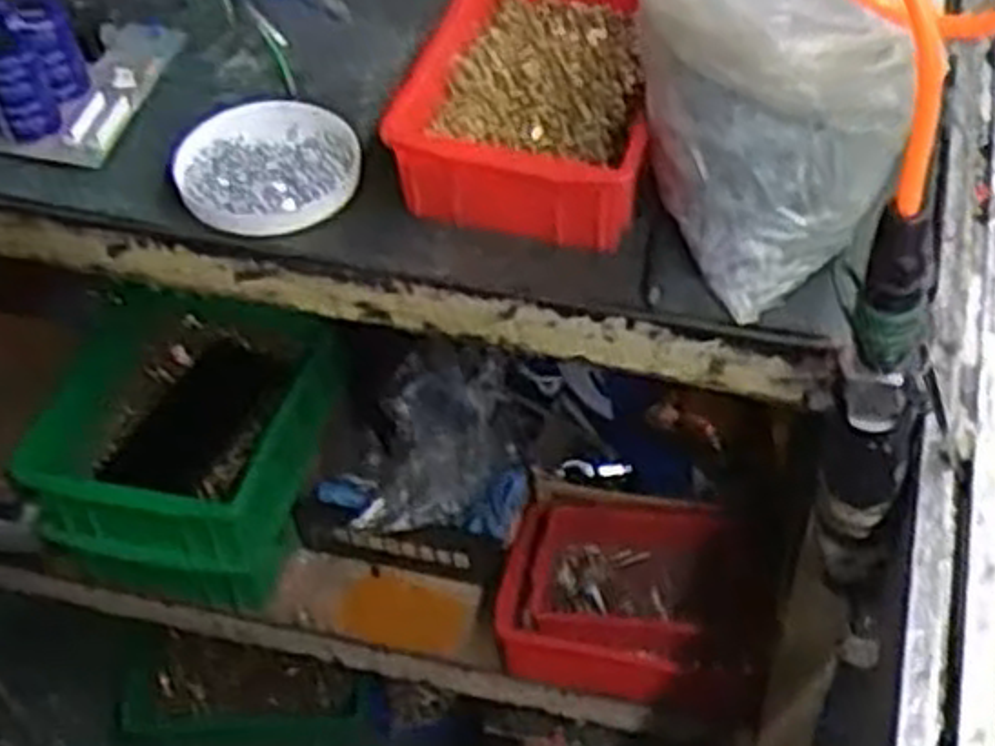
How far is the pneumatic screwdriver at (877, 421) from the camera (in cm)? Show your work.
Opposite edges: (924, 211), (834, 583)
True size parallel to the image plane ≈ 18.0 cm
Size in pixels = √((924 − 834)² + (583 − 211)²) = 383 px
Focal length ≈ 1280 px
Distance from the camera = focal length × true size / size in pixels = 1280 × 18.0 / 383 = 60.2 cm
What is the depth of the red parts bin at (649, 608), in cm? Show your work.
Opposite edges: (492, 608), (771, 608)
True size parallel to the image plane ≈ 21.1 cm
Size in pixels = 771 − 492 = 279 px
Distance from the camera = focal length × true size / size in pixels = 1280 × 21.1 / 279 = 96.8 cm
